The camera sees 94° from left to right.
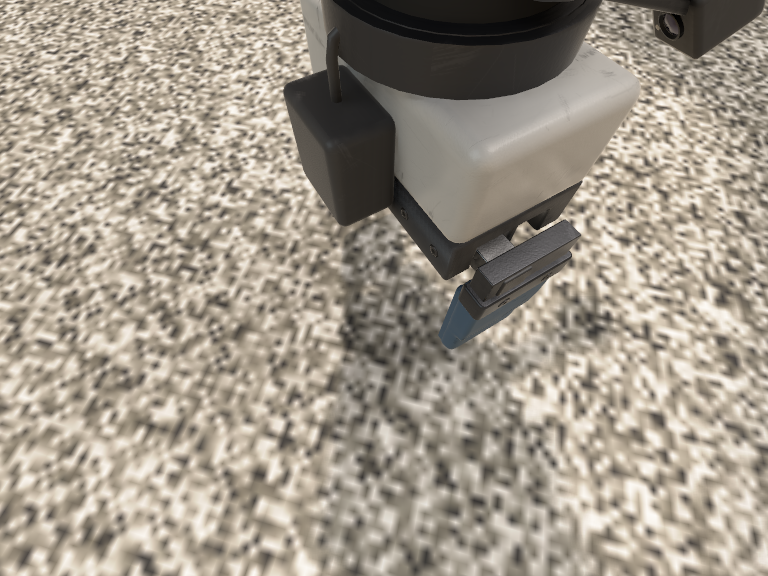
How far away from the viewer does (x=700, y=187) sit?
10.03 inches

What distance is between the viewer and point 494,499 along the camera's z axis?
16.7cm

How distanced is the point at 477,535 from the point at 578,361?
0.337ft

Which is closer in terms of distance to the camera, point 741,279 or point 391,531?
point 391,531

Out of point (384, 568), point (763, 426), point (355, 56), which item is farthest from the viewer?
point (763, 426)

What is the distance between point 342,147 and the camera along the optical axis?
0.307 feet

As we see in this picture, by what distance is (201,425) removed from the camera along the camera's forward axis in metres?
0.182

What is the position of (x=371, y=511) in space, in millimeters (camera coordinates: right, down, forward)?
(-6, 103, 165)

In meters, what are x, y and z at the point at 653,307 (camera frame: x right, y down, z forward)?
(0.159, 0.012, 0.212)

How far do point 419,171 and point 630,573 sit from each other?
0.627ft

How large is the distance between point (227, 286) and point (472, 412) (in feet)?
0.521

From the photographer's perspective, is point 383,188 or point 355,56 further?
point 383,188

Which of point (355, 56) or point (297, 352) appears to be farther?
point (297, 352)

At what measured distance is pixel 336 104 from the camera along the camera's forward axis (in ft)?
0.324

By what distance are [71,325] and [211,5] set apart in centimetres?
34.8

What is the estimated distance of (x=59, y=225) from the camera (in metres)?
0.239

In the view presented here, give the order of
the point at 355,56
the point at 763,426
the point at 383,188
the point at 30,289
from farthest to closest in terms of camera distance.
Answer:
the point at 30,289
the point at 763,426
the point at 383,188
the point at 355,56

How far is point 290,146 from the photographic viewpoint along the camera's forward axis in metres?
0.273

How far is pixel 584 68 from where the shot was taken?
0.089m

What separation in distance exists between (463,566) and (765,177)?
1.085 feet

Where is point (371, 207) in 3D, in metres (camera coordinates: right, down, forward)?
(-0.004, -0.027, 0.120)

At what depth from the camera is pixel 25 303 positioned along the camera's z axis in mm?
213

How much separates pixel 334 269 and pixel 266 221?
61mm
